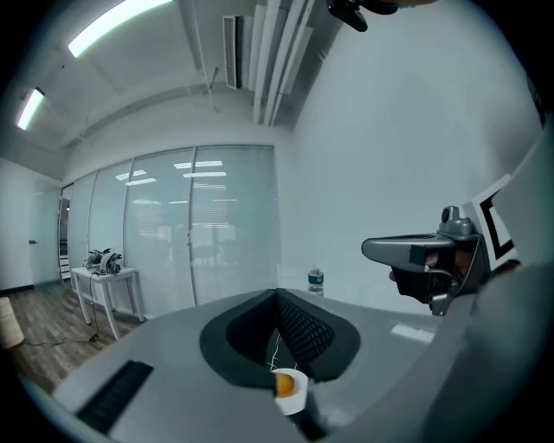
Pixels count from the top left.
the depth at the spot at [186, 231] (m)? -> approx. 1.37 meters
Which has the lower depth value, the spot at [299, 148] or the spot at [293, 279]? -> the spot at [293, 279]
Could you figure out which of the spot at [344, 234] and the spot at [260, 228] is farther away? -> the spot at [260, 228]
Please compute the straight-line distance between the spot at [344, 234] and the spot at [203, 261]. Measure in m. -> approx. 1.47 meters
If I drew a straight line from the spot at [169, 130] to the spot at [260, 228], how long would it be (m)? -> approx. 2.03 meters
